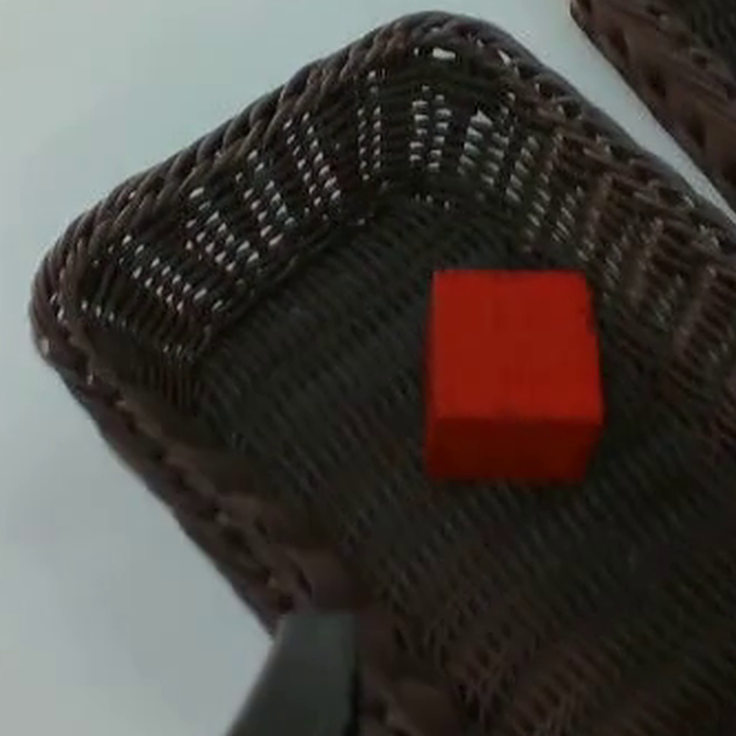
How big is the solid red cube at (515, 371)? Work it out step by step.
True size ≈ 6.5 cm
Edge pixels: (513, 478), (517, 272)
Size in the image = sqrt((517 - 513)^2 + (478 - 272)^2) = 206 px
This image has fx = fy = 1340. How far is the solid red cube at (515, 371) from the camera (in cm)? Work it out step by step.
Distance = focal length * true size / size in the image = 1340 * 6.5 / 206 = 42.3 cm
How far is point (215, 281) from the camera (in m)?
0.46
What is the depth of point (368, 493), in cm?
43.6
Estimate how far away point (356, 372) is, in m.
0.46
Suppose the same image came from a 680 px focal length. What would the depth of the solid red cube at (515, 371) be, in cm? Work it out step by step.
Distance = focal length * true size / size in the image = 680 * 6.5 / 206 = 21.5 cm
